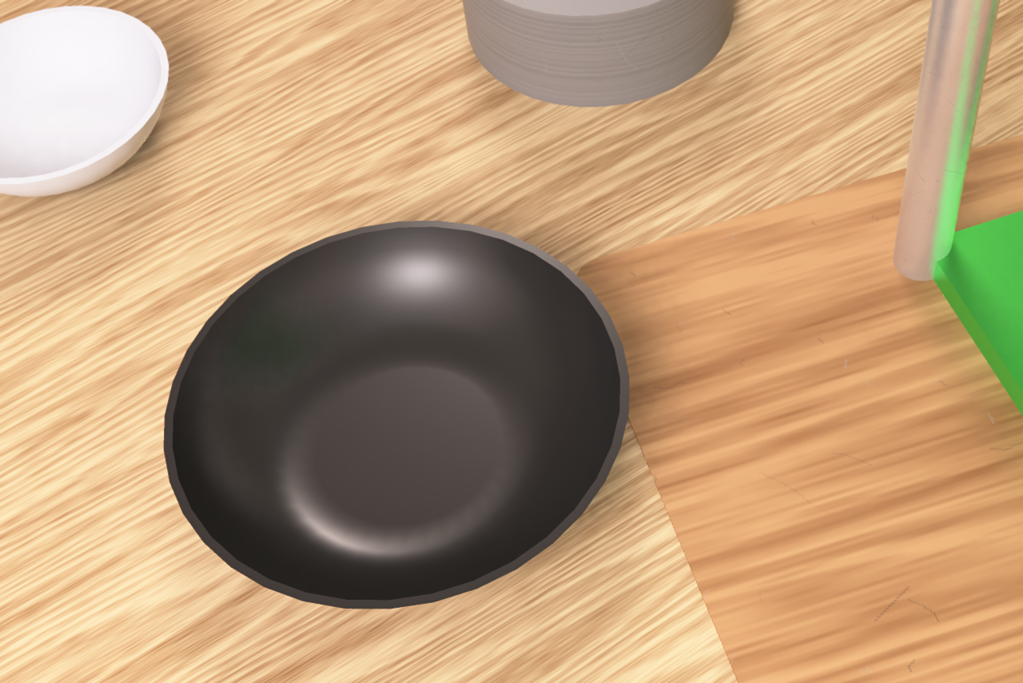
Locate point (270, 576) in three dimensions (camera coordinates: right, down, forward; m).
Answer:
(-0.074, 0.072, 0.469)

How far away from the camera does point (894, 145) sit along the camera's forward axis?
0.59 meters

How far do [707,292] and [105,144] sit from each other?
10.15 inches

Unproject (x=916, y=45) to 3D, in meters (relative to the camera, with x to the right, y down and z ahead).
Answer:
(0.165, -0.121, 0.620)

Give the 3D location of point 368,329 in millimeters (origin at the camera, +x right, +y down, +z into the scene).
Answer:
(-51, -4, 550)

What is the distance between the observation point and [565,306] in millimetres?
526

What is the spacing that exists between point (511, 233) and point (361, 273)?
6.4 centimetres

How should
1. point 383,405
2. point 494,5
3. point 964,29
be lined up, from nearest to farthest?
point 964,29, point 383,405, point 494,5

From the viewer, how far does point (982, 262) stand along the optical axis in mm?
535

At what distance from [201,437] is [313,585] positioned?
0.234 ft

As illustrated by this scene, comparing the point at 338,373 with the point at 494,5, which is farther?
the point at 494,5

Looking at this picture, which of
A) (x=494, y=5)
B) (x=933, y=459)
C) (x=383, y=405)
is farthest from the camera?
(x=494, y=5)

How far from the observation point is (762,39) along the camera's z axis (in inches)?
24.84

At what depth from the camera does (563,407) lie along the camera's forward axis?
51.7 cm

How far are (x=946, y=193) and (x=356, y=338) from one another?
0.21 metres

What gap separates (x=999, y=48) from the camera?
24.17 inches

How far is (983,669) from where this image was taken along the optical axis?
1.495ft

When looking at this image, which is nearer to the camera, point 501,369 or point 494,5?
point 501,369

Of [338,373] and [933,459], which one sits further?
[338,373]

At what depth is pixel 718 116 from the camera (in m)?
0.61

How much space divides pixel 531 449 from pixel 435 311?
0.222 ft

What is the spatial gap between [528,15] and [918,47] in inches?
6.38

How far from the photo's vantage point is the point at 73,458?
0.54m
